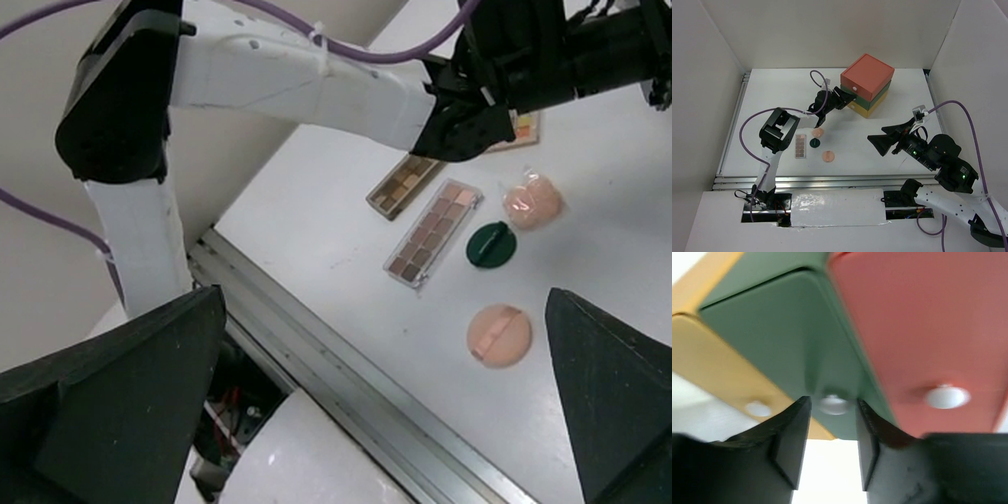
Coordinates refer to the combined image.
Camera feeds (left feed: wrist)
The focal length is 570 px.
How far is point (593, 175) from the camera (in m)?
0.568
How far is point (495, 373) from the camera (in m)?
0.506
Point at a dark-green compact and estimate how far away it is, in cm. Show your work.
Pixel: (489, 244)
Edges: (473, 264), (509, 228)
Span in the image = √((509 − 473)² + (264 − 228)²) = 51 px
Real span ≈ 5.3 cm
Distance from the camera = focal length × real span / span in the image = 570 × 5.3 / 51 = 59.2 cm
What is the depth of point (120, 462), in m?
0.097
